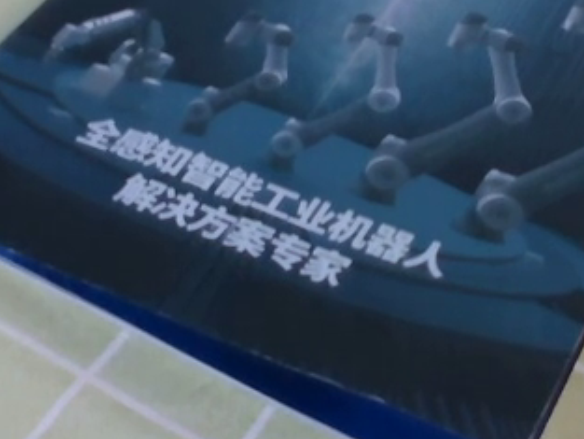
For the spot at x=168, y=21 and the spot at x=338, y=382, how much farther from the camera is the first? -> 0.081 meters
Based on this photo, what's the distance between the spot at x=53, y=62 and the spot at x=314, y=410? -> 0.146 meters
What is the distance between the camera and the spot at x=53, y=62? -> 0.377 meters
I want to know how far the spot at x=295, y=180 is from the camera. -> 0.348 meters
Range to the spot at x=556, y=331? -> 0.319 meters
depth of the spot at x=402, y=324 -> 0.319 meters
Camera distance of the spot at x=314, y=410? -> 0.314 meters
